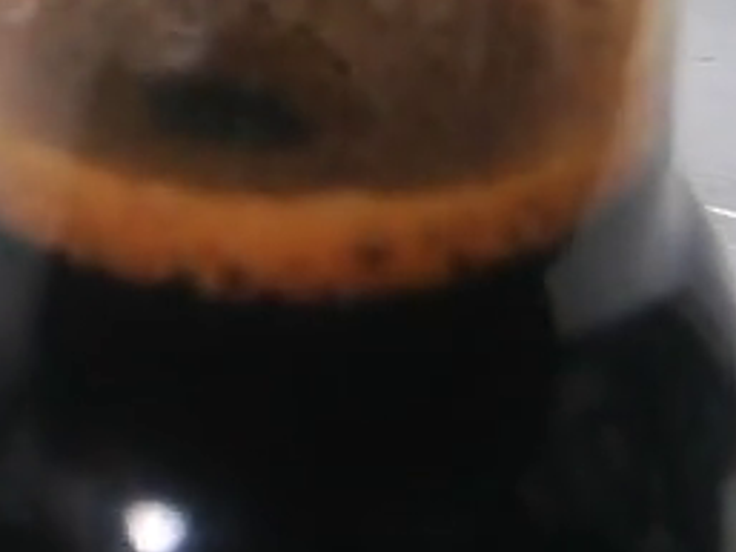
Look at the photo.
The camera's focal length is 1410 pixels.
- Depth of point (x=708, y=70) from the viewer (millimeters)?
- I'd estimate 429 millimeters.
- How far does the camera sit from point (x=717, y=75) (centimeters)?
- 42.8 centimeters, roughly.
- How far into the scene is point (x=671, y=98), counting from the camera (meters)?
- 0.414 meters, roughly.
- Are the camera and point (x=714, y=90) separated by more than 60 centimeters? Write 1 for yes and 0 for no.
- 0
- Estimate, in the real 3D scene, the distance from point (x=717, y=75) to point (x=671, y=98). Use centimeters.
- Around 2.4 centimeters, point to point.
